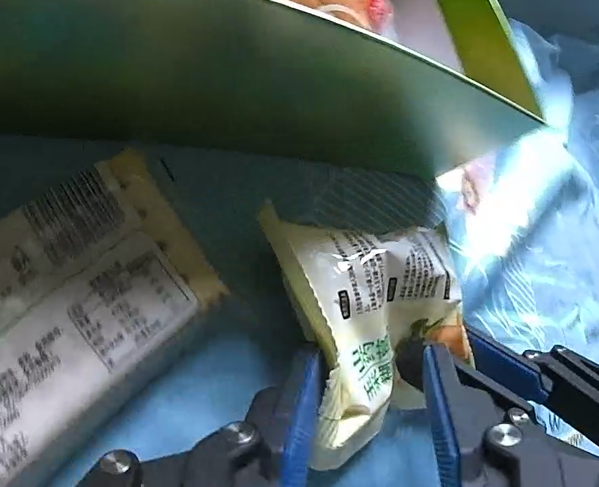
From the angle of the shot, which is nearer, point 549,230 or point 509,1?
point 549,230

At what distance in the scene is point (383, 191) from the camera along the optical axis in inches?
7.51

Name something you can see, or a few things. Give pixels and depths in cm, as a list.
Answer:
- flat biscuit pack (34,323): 8.7 cm

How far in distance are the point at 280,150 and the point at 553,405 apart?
0.160 m

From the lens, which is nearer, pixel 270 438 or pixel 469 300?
pixel 270 438

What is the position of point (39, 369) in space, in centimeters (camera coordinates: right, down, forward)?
(-6.5, 2.9, 8.4)

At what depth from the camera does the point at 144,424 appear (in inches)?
4.19

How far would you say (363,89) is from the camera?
12.4cm

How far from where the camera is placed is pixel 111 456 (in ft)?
0.239

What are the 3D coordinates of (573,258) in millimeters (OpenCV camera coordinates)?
(238, 12, 307)

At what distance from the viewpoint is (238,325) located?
133 mm

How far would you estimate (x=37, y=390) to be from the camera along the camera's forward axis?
8.2 cm

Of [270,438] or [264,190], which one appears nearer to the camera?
[270,438]

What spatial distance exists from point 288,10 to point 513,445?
0.106 metres

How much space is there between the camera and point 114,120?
4.60 inches

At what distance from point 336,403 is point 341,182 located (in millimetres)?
99

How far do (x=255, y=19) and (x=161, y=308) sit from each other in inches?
2.99

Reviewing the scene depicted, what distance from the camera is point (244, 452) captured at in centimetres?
7.5
